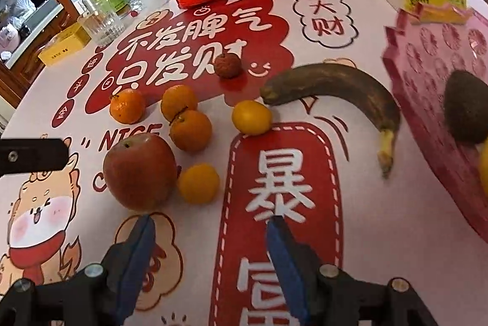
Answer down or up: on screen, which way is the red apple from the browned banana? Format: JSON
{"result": "down"}
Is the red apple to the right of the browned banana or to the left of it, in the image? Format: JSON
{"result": "left"}
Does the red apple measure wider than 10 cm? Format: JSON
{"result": false}
